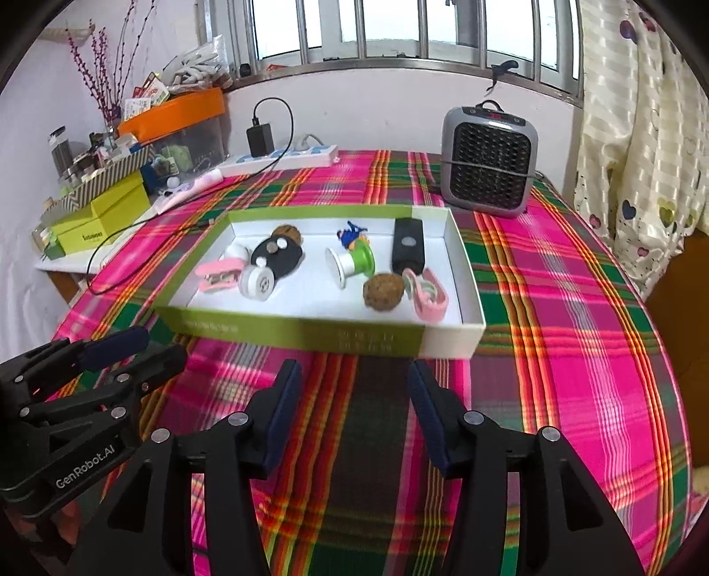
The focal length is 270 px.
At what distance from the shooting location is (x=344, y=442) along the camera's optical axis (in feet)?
0.45

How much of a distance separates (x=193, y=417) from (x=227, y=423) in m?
0.11

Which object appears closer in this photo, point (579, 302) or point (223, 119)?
point (579, 302)

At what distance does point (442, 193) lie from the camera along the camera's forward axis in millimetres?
316

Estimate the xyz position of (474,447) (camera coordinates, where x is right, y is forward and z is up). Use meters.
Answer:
(0.035, 0.064, -0.043)

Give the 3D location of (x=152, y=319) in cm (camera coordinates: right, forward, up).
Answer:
(-19.5, 21.4, -2.1)

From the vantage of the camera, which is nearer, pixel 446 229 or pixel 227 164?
pixel 446 229

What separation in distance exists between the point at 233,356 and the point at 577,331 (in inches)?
10.95

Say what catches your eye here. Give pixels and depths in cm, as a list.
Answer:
- pink clip (430,299): 18.9 cm
- green spool (359,261): 21.0 cm
- white roll (258,282): 20.3 cm
- black block (408,246): 22.2 cm
- shallow green box (283,330): 16.7 cm
- pink stapler (217,275): 22.2 cm

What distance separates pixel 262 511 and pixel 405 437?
0.09 meters

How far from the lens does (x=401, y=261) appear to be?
0.707 ft

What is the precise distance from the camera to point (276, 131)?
59.1 cm

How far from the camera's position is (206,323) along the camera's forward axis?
17.7cm

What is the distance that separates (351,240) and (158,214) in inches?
15.25

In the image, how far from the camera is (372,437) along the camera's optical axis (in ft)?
0.46

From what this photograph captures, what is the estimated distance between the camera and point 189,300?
221 millimetres

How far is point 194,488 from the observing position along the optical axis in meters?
0.11
